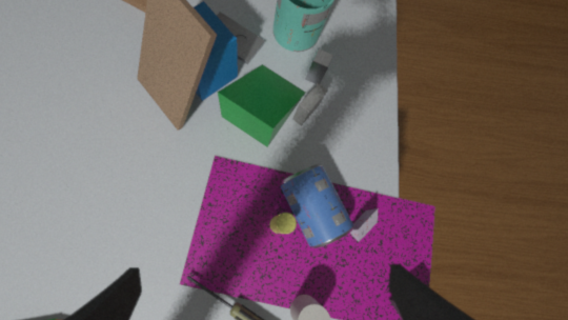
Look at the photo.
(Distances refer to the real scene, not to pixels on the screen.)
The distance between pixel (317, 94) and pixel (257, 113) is 11.1cm.
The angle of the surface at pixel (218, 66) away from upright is 0 degrees.
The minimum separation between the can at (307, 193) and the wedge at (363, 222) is 0.7cm.
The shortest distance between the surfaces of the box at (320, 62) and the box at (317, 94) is 3.5cm.
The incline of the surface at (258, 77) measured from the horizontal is 37 degrees.
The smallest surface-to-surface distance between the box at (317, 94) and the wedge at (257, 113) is 0.7cm.
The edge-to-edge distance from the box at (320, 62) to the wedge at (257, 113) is 2.0cm.
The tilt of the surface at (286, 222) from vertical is 90 degrees.
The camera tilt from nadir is 16 degrees.
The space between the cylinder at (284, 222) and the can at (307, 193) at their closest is 1.1cm.
